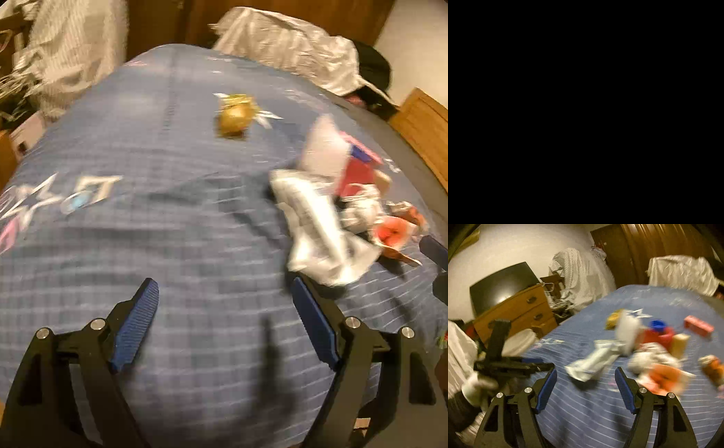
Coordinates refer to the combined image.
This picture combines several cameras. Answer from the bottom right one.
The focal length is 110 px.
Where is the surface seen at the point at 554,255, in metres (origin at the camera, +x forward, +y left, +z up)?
(1.218, 0.501, 1.402)

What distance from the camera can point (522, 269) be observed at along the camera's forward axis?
36.01 inches

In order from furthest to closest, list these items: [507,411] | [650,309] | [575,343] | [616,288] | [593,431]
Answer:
[616,288], [650,309], [575,343], [593,431], [507,411]

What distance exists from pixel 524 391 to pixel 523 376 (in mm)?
125

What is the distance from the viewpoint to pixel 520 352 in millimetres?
405

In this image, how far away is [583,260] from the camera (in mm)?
1271

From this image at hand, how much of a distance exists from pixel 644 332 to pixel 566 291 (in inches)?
50.62

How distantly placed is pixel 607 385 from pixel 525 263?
62.58 inches

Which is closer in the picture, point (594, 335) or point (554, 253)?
point (594, 335)

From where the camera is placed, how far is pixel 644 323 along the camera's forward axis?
1.139 feet

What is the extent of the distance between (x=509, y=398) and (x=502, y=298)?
3.914 ft

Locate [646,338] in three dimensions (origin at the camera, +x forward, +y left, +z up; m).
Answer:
(0.220, -0.141, 0.010)

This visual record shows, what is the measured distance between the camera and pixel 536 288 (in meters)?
0.856

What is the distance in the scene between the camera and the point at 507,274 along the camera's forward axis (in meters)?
0.797

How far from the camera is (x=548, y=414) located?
0.558 feet

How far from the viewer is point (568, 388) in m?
0.215

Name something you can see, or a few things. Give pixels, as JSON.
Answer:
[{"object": "orange wrapper", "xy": [665, 377]}, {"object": "pink carton", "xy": [697, 325]}]

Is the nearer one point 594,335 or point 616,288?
point 594,335
